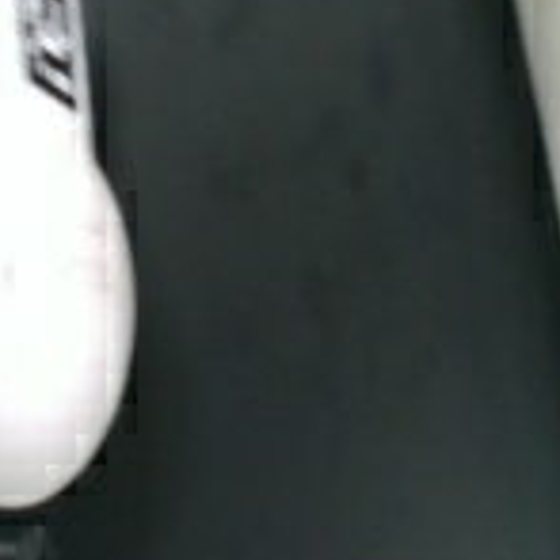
The distance from the camera to point x=554, y=329 comes out to 24.6 cm.
A string stretched from point x=352, y=78 to point x=161, y=146 would measure 7.3 cm.
Point x=352, y=78 sits 22.9 cm from the camera.
The distance from the camera to point x=161, y=146 comes out to 20.9 cm.
Looking through the camera, point x=390, y=139 is about 23.2 cm away.
Measured from the camera, point x=481, y=497 is 23.4 cm away.
Straight-line distance, point x=390, y=139 to point x=481, y=497: 8.7 cm.
